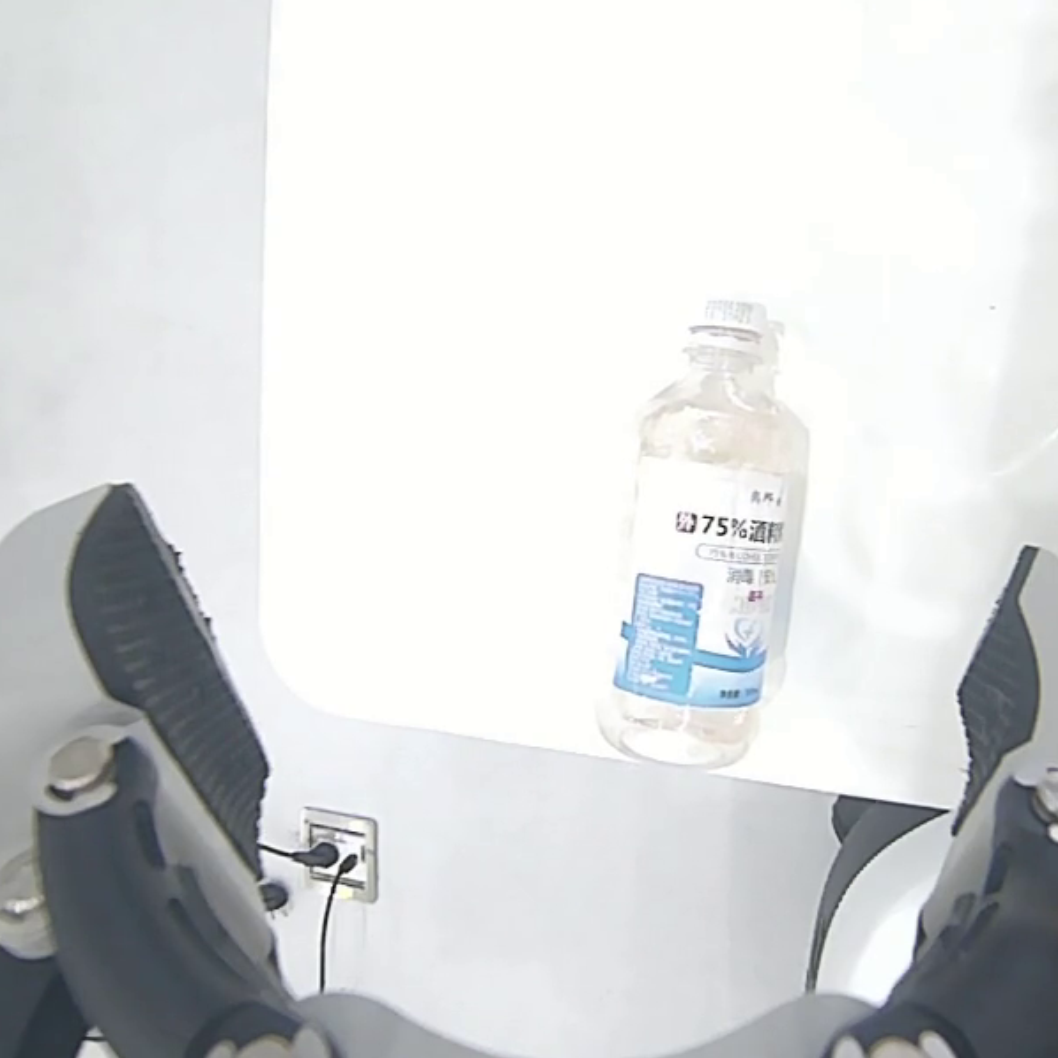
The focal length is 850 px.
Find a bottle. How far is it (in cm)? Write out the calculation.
Location: (719, 444)
Opposite edges: (679, 763), (742, 302)
Size in pixels = sqrt((742 - 679)^2 + (763 - 302)^2) = 465 px
True size: about 17.8 cm
Depth = focal length * true size / size in pixels = 850 * 17.8 / 465 = 32.5 cm
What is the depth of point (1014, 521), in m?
0.340
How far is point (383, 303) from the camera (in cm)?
40.5
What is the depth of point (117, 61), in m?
1.135
